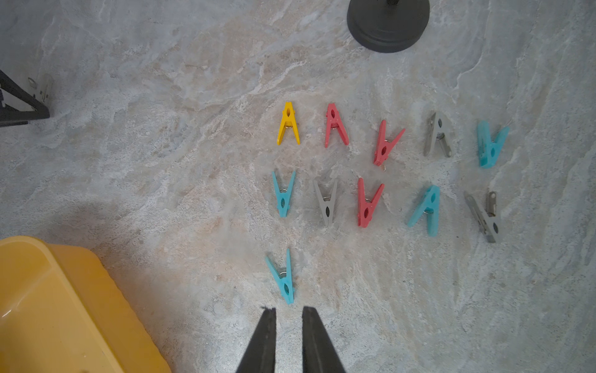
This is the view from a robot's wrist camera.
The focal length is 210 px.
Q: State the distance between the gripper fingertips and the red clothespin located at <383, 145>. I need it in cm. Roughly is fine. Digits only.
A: 23
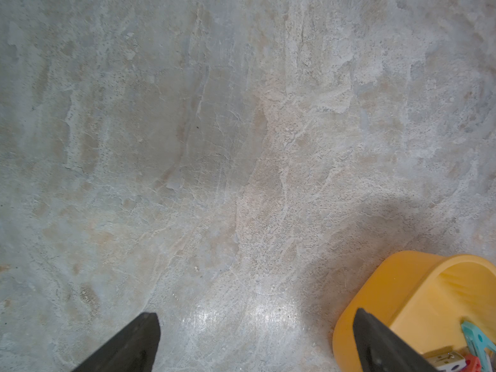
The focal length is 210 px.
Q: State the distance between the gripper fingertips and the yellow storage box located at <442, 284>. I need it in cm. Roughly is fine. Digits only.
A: 25
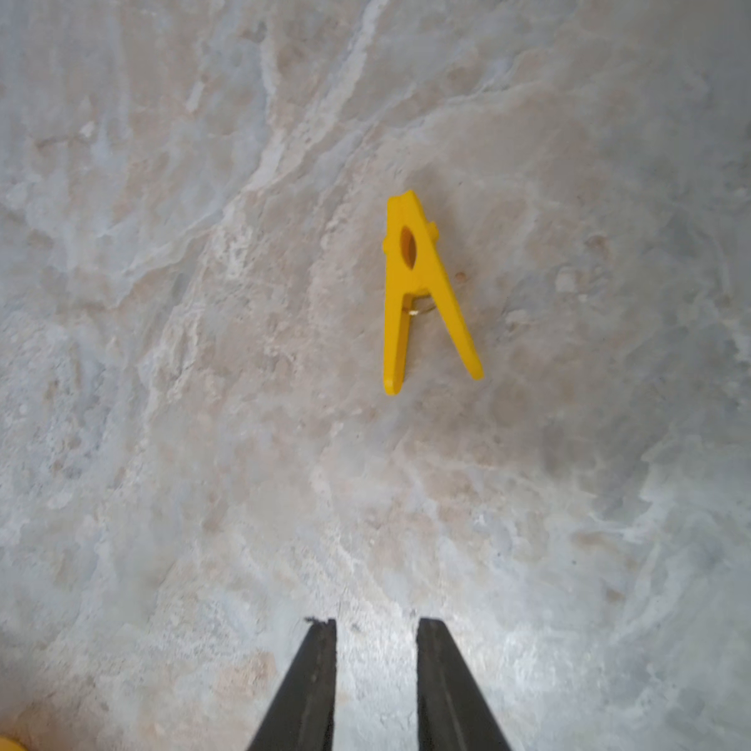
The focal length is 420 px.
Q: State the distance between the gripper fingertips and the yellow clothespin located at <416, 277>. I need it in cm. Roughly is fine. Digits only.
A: 9
